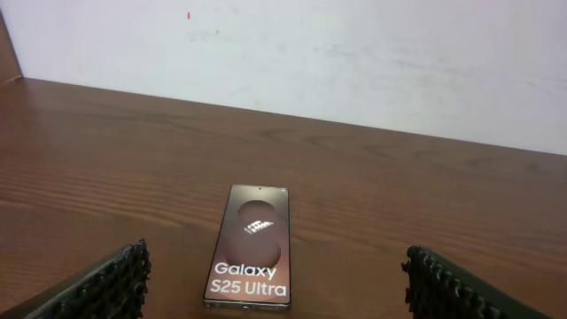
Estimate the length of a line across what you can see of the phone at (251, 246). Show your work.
True size ≈ 7.4 cm
Opposite edges: (216, 245), (289, 249)
Apparent size = √((289 − 216)² + (249 − 245)²) = 73 px
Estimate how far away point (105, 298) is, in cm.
7.1
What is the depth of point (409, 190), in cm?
43.6
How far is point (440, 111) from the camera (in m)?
0.606
